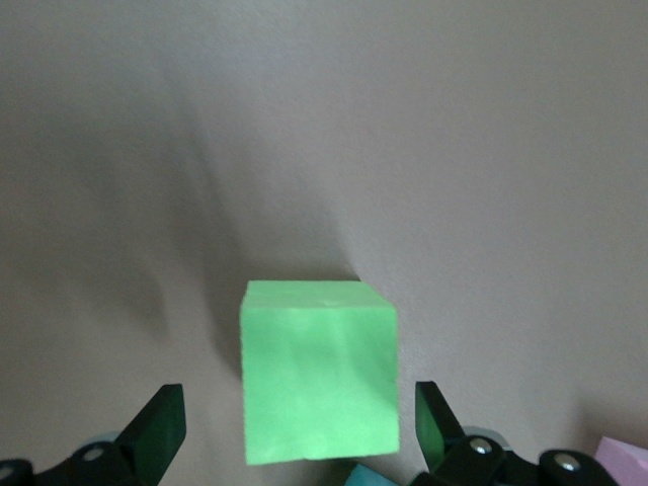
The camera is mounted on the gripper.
Prompt: Which sits closer to the frame's right border: the pink block at pixel (x=624, y=460) or the green block at pixel (x=320, y=339)?
Response: the pink block

Prompt: Scanning the photo from left to right, which object comes up first: the green block at pixel (x=320, y=339) or the pink block at pixel (x=624, y=460)?
Response: the green block

Prompt: If they were exactly equal in size, which would fill more of the frame: the green block at pixel (x=320, y=339) or the pink block at pixel (x=624, y=460)?
Response: the green block

